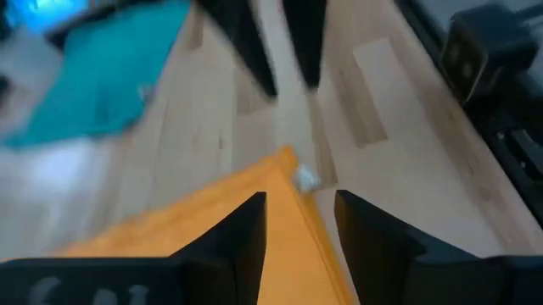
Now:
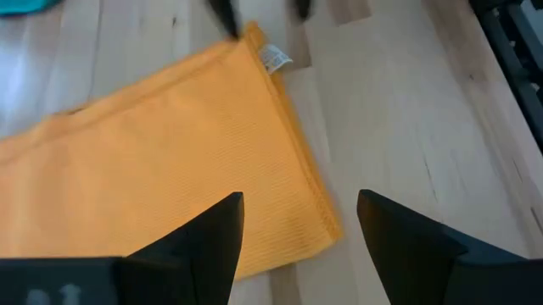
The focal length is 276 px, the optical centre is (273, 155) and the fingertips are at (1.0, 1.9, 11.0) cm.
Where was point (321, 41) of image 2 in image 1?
[346, 164]
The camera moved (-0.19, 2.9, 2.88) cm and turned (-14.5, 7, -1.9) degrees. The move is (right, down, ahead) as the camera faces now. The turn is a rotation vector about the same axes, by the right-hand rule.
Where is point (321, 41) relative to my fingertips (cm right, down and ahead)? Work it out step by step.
In image 1: (346, 164)
Lens distortion: small
Corrected for the turn = (346, 164) rotated by (14.5, -7, 1.9) degrees = (313, 96)
Disparity in y = 96 - 41 = 55 px
Pixels from centre = 96 - 155 = -59 px
Depth = (focal length · move down - pixels from centre · move ahead) / disparity = (276 · 2.9 - (-59) · 2.88) / 55 = (800.4 - (-169.92)) / 55 = 970.32 / 55 = 17.6 cm
Right of the camera = (x - centre x) · depth / focal length = (321 - 273) · 17.6 / 276 = 3.1 cm
Down from the camera = (y - centre y) · depth / focal length = (41 - 155) · 17.6 / 276 = -7.3 cm
Offset = (right, down, depth) - fingertips = (3.1, -7.3, 17.6) - (1.0, 1.9, 11.0) = (2.1, -9.2, 6.6) cm
Between the fingers? no
